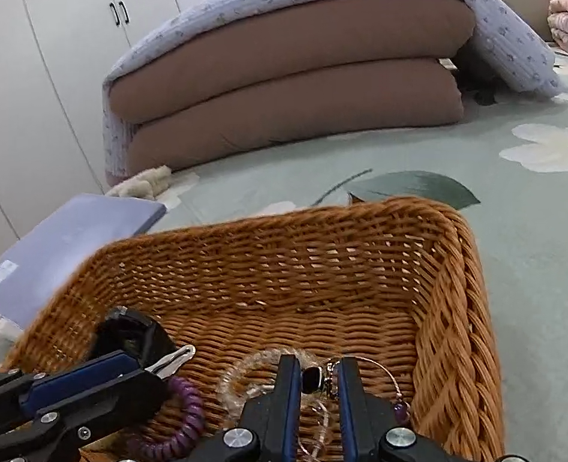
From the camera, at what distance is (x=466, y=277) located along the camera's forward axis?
0.14 m

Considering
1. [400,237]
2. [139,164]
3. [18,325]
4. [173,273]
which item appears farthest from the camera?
[139,164]

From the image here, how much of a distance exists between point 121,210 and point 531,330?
490 millimetres

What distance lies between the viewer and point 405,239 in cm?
19.5

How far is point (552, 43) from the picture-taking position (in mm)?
1031

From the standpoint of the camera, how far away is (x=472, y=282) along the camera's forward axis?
132mm

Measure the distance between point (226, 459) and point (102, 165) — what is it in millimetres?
1497

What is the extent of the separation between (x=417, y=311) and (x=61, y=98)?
1450 millimetres

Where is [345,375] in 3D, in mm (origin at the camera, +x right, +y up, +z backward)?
(18, -43, -103)

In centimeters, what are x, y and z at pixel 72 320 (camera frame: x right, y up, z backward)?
(-16.8, -6.4, -24.8)

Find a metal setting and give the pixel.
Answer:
(330, 380)

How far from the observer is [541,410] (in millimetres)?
128

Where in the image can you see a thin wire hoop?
[381,372]

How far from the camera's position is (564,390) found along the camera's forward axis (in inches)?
5.11

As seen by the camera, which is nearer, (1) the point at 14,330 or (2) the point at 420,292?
(2) the point at 420,292

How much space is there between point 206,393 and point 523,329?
185 mm

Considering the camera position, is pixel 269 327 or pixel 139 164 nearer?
pixel 269 327

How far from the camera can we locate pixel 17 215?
3.268 feet

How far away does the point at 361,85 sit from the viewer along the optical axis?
49.7cm
